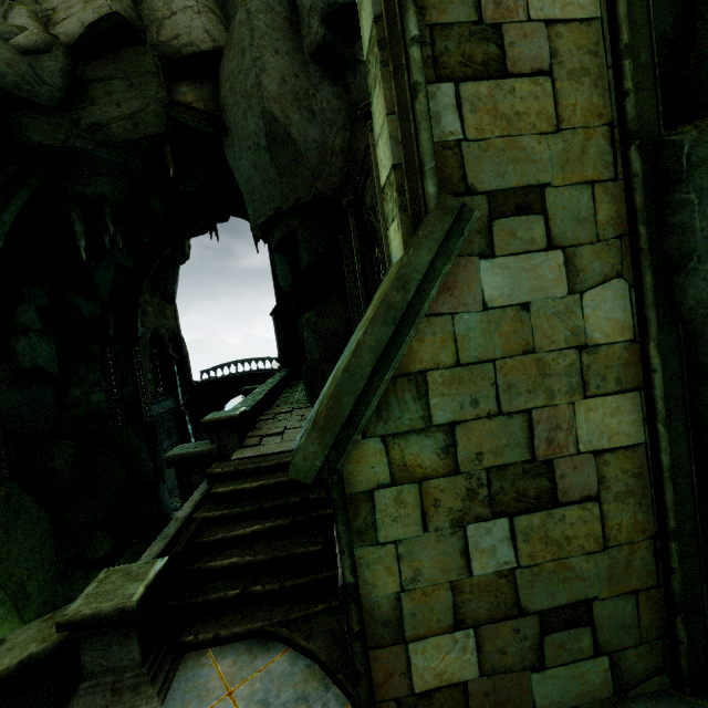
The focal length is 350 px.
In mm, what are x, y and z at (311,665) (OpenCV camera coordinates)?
(-527, 3856, 4383)

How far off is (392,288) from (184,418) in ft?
97.2

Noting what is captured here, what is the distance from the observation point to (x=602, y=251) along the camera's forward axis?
2.74 meters

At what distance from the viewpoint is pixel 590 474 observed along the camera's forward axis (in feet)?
9.21

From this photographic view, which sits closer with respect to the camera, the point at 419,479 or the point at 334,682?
the point at 419,479

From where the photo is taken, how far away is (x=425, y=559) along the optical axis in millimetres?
2701

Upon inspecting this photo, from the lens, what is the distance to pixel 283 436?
370 inches

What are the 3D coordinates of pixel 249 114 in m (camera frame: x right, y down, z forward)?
(-3.33, -7.63, 11.27)

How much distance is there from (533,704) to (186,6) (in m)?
18.2

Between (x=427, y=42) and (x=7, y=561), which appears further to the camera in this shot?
(x=7, y=561)

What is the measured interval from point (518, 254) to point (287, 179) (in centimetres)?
1080

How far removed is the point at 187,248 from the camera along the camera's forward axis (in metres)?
30.0

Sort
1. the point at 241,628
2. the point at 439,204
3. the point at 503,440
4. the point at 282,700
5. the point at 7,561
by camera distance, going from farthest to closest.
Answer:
the point at 7,561, the point at 241,628, the point at 282,700, the point at 503,440, the point at 439,204

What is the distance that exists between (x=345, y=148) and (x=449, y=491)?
12.0 metres

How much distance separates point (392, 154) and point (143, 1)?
1560 cm

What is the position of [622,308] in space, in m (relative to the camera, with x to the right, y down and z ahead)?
(2.11, -0.36, 2.78)

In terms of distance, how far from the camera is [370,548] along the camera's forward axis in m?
2.66

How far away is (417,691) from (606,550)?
6.10 feet

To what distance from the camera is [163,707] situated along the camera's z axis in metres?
4.11

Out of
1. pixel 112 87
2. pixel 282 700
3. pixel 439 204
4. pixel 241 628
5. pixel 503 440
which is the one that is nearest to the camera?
pixel 439 204

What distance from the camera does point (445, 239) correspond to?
258 centimetres

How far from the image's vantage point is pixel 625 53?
2600mm

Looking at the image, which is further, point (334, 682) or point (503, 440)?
point (334, 682)
